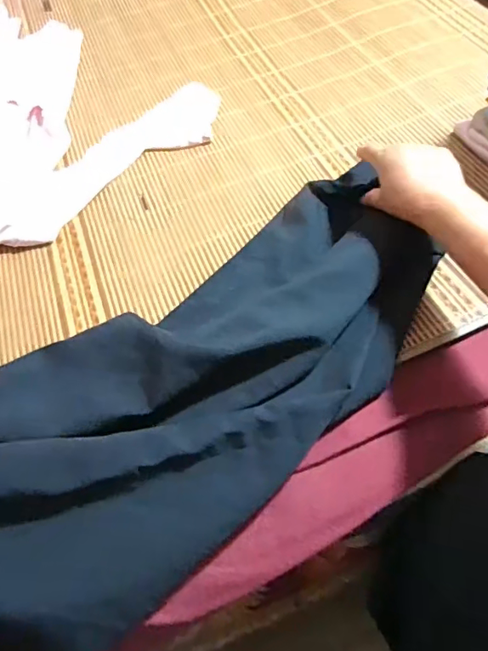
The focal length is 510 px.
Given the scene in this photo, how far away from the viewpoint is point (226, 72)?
2.470 feet

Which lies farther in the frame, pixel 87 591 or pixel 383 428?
pixel 383 428

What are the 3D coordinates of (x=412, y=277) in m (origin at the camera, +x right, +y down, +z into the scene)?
(0.168, -0.051, 0.515)

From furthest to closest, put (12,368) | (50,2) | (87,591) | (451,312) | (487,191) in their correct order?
1. (50,2)
2. (487,191)
3. (451,312)
4. (12,368)
5. (87,591)

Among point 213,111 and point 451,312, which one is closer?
point 451,312

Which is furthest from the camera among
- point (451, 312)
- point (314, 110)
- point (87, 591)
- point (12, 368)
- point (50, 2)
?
point (50, 2)

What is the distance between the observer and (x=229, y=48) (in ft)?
2.574

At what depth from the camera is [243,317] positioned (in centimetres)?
47.9

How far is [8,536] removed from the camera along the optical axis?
392mm

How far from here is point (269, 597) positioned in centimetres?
55.6

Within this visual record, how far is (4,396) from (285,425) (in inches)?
9.27

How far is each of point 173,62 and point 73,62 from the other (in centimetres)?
17.0

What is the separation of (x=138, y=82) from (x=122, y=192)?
9.59 inches

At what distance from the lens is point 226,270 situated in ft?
1.835

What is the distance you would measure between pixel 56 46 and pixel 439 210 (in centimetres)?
71.6

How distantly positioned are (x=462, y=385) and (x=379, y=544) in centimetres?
16.9

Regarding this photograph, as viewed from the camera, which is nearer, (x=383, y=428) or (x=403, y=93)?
(x=383, y=428)

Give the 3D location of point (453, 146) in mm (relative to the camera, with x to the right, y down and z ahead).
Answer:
(271, -233, 640)

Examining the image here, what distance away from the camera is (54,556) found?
0.401m

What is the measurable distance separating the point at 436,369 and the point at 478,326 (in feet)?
0.189

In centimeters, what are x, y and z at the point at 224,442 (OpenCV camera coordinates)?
(-1.7, 8.9, 42.5)

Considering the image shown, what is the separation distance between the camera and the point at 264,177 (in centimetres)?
64.2

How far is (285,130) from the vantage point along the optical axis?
68.0 centimetres
